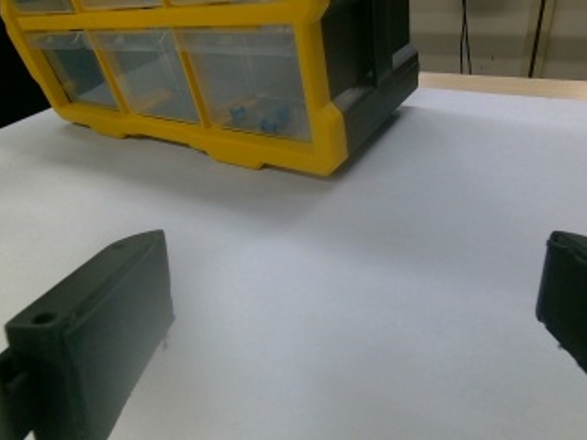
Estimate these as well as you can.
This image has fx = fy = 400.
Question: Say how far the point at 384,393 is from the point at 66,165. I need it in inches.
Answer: 14.7

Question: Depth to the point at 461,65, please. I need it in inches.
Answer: 55.0

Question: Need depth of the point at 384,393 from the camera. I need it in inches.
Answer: 6.2

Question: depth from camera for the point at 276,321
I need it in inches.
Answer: 7.8

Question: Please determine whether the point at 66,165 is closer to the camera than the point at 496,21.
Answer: yes

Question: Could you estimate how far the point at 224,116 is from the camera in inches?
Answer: 13.1

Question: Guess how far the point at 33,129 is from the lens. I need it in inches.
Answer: 19.9

